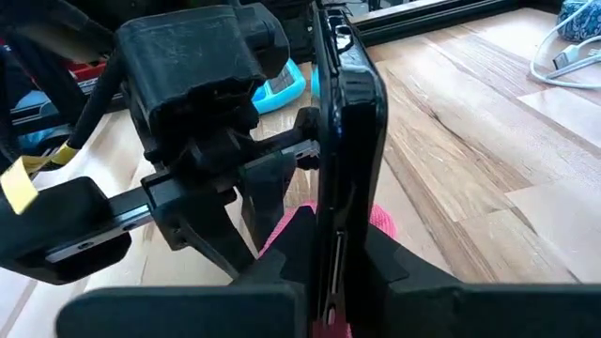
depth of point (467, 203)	20.9 cm
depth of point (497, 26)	41.3 cm
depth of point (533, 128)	25.3 cm
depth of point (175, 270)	21.6 cm
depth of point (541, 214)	19.2 cm
